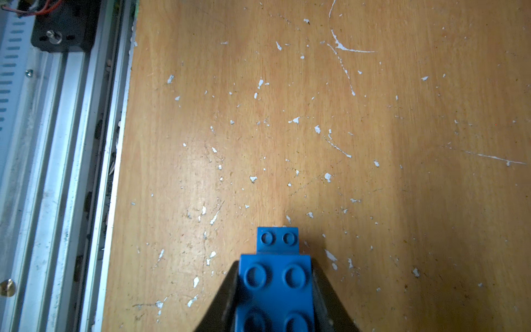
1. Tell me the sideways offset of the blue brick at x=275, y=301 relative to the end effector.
right: 0.2 cm
